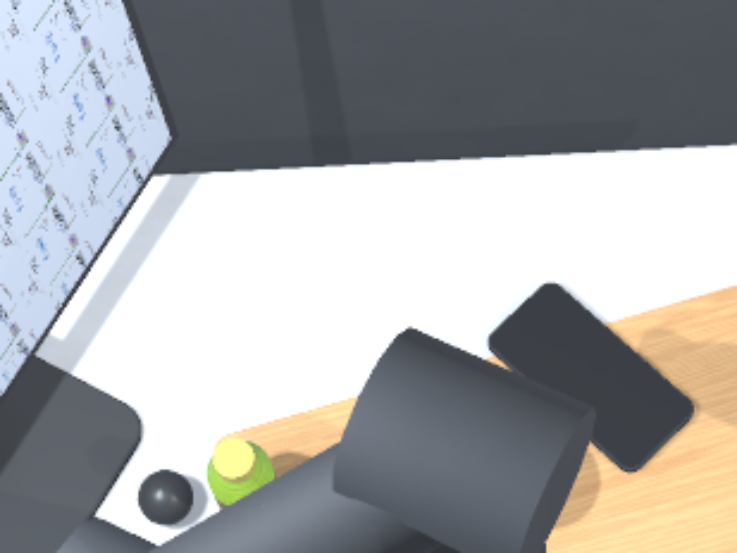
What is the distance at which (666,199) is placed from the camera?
66.21 inches

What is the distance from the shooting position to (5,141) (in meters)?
1.39

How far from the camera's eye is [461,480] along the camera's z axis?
1002 millimetres

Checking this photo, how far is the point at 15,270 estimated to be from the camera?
1485 mm

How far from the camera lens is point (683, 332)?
163.0 cm

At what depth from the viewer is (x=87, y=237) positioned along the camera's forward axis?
157.2 centimetres

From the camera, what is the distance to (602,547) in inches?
61.59
